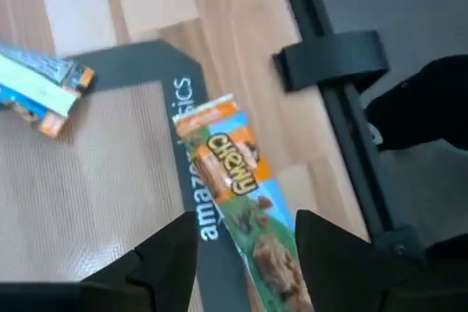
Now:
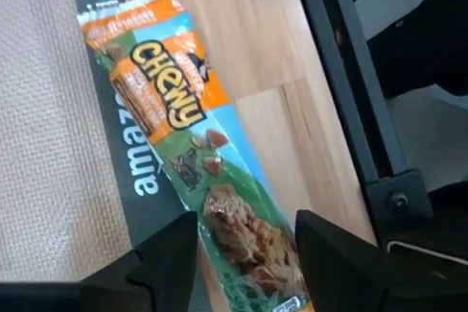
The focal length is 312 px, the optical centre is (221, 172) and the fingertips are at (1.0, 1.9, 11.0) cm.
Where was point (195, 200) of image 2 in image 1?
[246, 245]
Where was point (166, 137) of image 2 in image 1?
[229, 200]
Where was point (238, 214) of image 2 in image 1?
[279, 256]
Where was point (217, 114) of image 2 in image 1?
[265, 185]
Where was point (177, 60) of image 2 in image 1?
[238, 147]
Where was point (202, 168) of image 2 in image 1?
[254, 222]
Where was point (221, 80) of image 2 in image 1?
[264, 156]
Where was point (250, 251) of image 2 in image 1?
[288, 283]
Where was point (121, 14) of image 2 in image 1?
[198, 114]
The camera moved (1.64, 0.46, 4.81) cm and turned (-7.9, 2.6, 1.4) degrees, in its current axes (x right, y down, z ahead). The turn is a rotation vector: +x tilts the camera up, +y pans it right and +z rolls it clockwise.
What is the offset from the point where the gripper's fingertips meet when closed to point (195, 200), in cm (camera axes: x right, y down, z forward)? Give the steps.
In image 1: (246, 245)
Lens distortion: small
With the camera's turn undone = (246, 245) rotated by (7.9, -2.6, -1.4) degrees = (233, 200)
Parallax in x = 233 - 195 = 38 px
Pixels from centre = 233 - 221 = 12 px
Depth = (focal length * move right - pixels from centre * move ahead) / parallax = (312 * 1.64 - 12 * 4.81) / 38 = (511.68 - 57.72) / 38 = 453.96 / 38 = 11.9 cm
Right of the camera = (x - centre x) * depth / focal length = (195 - 221) * 11.9 / 312 = -1.0 cm
Down from the camera = (y - centre y) * depth / focal length = (200 - 172) * 11.9 / 312 = 1.1 cm
Offset = (right, down, depth) - fingertips = (-1.0, 1.1, 11.9) - (1.0, 1.9, 11.0) = (-2.0, -0.8, 0.9) cm
Is that point where the fingertips would close? maybe
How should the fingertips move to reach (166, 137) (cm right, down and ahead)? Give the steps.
In image 1: (229, 200)
Lens distortion: small
With the camera's turn undone = (229, 200) rotated by (7.9, -2.6, -1.4) degrees = (215, 157)
Parallax in x = 215 - 166 = 49 px
Pixels from centre = 215 - 221 = -6 px
Depth = (focal length * move right - pixels from centre * move ahead) / parallax = (312 * 1.64 - (-6) * 4.81) / 49 = (511.68 - (-28.86)) / 49 = 540.54 / 49 = 11.0 cm
Right of the camera = (x - centre x) * depth / focal length = (166 - 221) * 11.0 / 312 = -1.9 cm
Down from the camera = (y - centre y) * depth / focal length = (137 - 172) * 11.0 / 312 = -1.2 cm
Offset = (right, down, depth) - fingertips = (-1.9, -1.2, 11.0) - (1.0, 1.9, 11.0) = (-2.9, -3.1, 0.0) cm
Is that point where the fingertips would close? no
